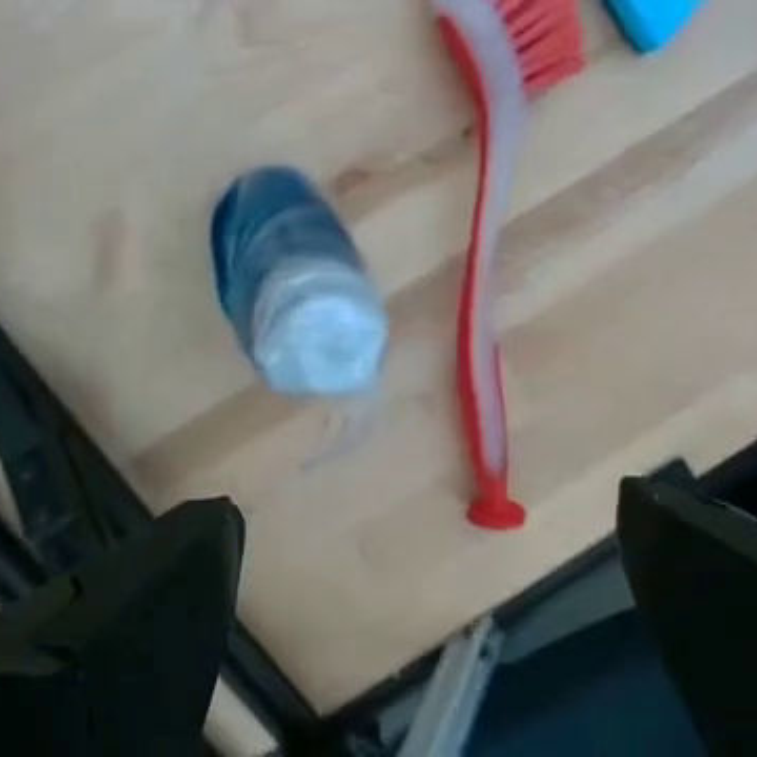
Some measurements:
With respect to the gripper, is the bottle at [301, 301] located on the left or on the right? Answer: Left, judging by the image.
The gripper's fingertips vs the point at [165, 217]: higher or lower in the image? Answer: The gripper's fingertips are lower in the image.
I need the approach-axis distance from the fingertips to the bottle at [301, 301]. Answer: Something like 4.3 centimeters.
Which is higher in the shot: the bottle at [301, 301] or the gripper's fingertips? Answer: The bottle at [301, 301] is higher in the shot.
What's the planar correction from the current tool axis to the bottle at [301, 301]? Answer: It's 2.3 centimeters left and 2.3 centimeters up in the gripper's frame.
